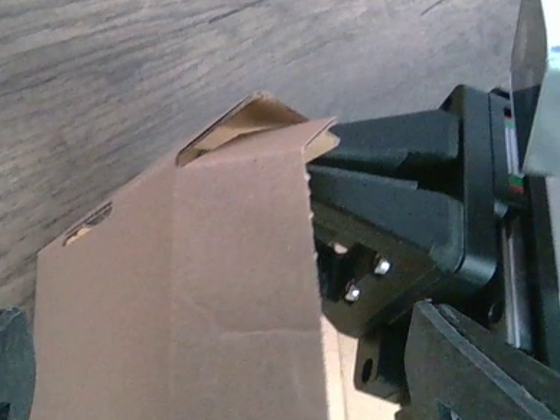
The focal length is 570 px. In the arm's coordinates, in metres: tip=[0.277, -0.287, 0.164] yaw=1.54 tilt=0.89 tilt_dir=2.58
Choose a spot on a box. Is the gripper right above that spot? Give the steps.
Box: at (190, 360)
Going straight down, the gripper lands at: (11, 325)
Error right in the picture ~ 0.008 m
Error up in the picture ~ -0.005 m
Picture right, in the arm's axes = (cos(yaw), sin(yaw)) = (cos(1.54), sin(1.54)) = (0.031, 1.000)
Picture up, in the arm's axes = (-sin(yaw), cos(yaw)) = (-1.000, 0.031)
Move = error right * picture right + error up * picture up = 0.008 * (0.031, 1.000) + (-0.005) * (-1.000, 0.031) = (0.005, 0.008) m
Goal = tip + move = (0.277, -0.287) + (0.005, 0.008) = (0.282, -0.279) m
Distance to move = sqrt(0.005**2 + 0.008**2) = 0.009 m
Lined up (within 0.02 m)? 0.009 < 0.02, so yes
